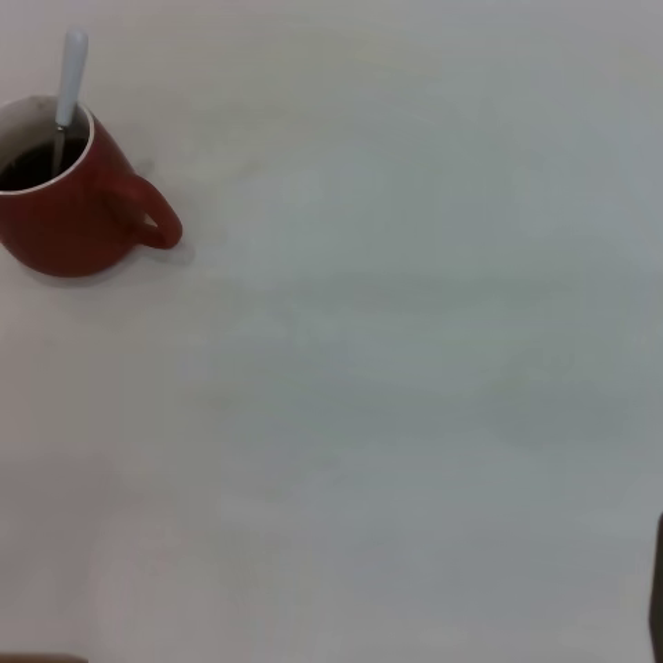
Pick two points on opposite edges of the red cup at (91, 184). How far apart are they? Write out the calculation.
Physical span ≈ 10.8 cm
Endpoints: (91, 113), (91, 274)
Span in the image = 274 - 113 = 161 px
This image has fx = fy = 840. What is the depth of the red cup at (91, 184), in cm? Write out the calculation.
Distance from the camera = focal length * physical span / span in the image = 840 * 10.8 / 161 = 56.3 cm
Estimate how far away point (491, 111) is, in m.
0.634
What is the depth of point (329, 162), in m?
0.611
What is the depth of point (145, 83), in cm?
64.9
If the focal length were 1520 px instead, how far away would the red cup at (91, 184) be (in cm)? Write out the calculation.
Distance from the camera = focal length * physical span / span in the image = 1520 * 10.8 / 161 = 102.0 cm
